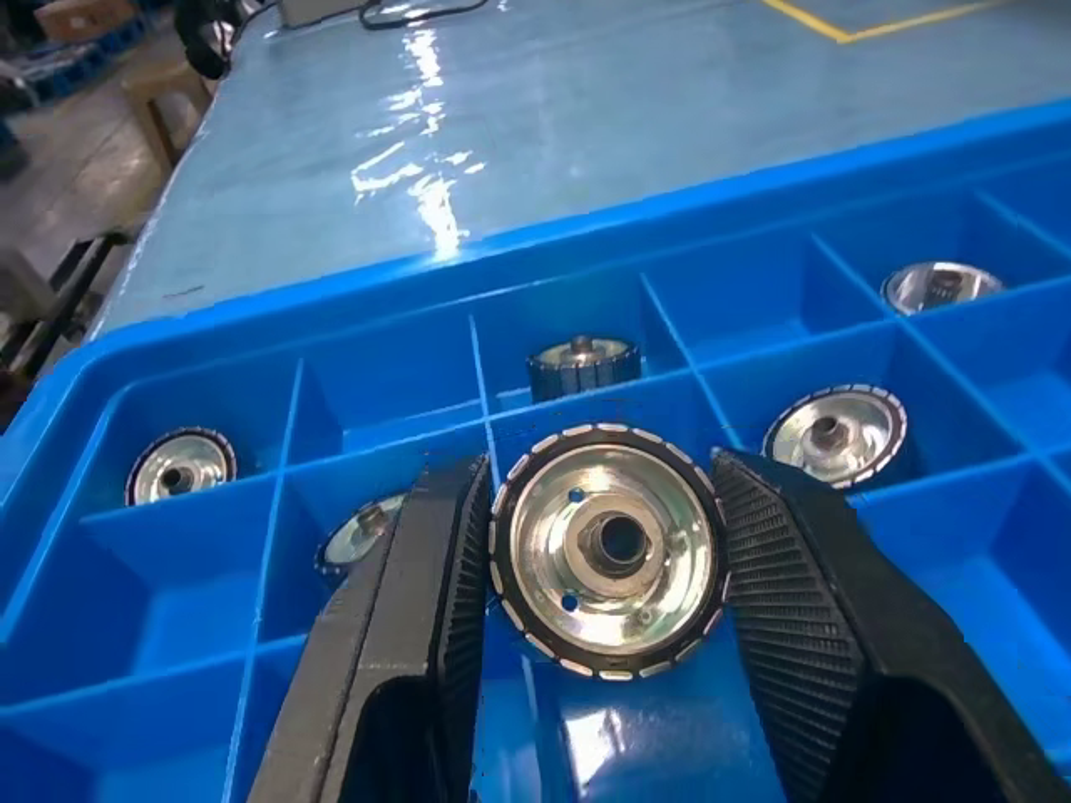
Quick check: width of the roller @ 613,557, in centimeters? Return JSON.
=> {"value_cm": 3.3}
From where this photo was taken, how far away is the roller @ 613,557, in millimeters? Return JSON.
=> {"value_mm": 95}
